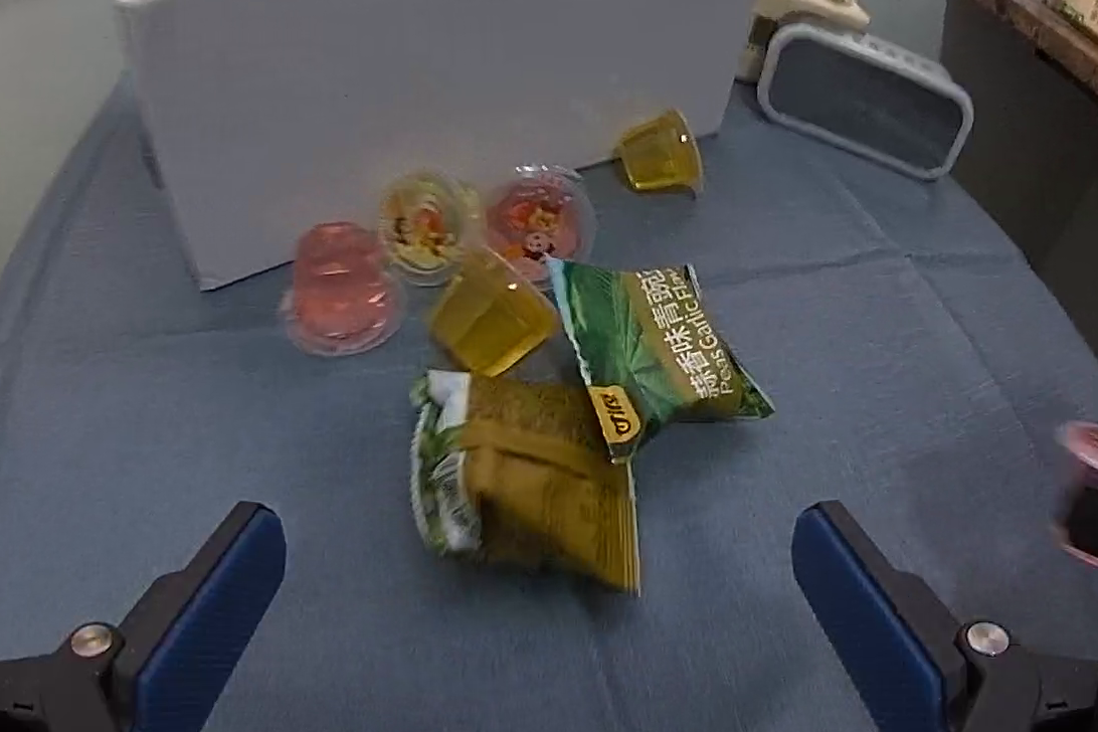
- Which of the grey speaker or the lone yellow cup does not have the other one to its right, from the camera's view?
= the grey speaker
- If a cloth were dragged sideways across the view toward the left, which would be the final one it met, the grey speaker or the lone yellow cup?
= the lone yellow cup
